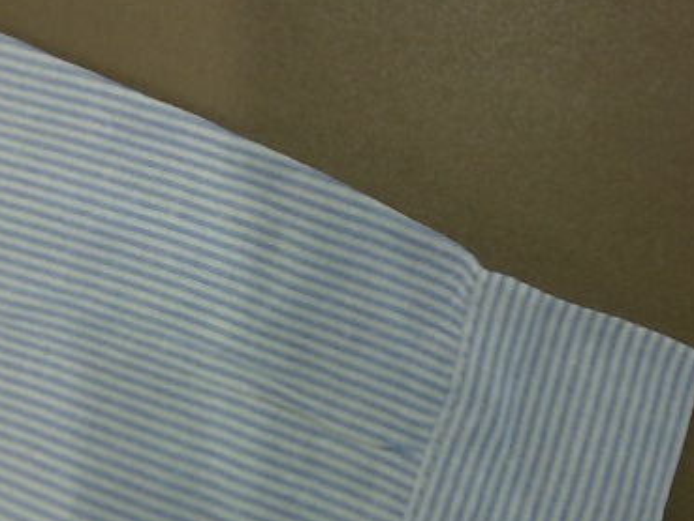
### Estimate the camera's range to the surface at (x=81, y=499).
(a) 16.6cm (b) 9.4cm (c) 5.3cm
a

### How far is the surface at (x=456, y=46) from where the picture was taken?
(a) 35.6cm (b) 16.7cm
b

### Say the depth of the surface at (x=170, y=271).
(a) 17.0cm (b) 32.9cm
a

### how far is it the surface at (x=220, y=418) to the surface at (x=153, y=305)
2.6cm.

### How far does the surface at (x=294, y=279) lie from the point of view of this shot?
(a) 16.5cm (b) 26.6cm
a

